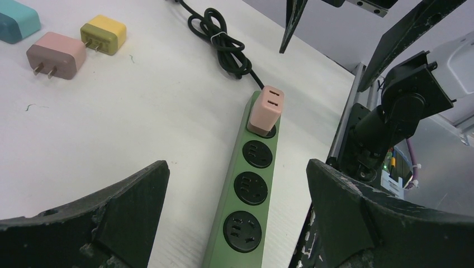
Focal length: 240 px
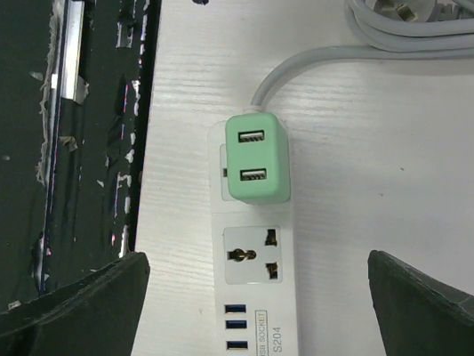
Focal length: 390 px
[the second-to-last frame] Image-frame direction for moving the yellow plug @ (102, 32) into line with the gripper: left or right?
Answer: Right
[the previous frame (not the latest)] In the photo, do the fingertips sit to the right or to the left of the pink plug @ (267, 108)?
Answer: Left
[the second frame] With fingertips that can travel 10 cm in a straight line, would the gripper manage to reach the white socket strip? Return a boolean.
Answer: True
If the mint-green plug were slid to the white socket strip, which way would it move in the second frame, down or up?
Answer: Down
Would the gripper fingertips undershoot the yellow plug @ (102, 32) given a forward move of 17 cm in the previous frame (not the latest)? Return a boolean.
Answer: True
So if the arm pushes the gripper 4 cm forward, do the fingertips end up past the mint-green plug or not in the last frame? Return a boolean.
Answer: False
